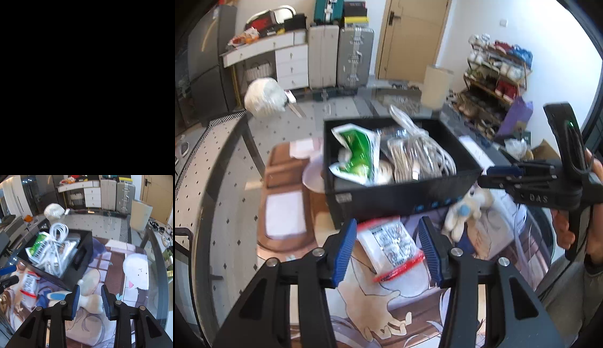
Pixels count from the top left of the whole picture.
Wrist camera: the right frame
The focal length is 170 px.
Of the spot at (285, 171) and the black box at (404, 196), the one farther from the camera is the spot at (285, 171).
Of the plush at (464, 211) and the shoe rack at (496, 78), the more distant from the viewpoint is the shoe rack.
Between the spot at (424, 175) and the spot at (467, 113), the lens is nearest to the spot at (424, 175).
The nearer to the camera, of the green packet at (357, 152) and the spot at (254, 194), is the green packet at (357, 152).
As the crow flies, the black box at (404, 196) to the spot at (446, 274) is 10 centimetres.
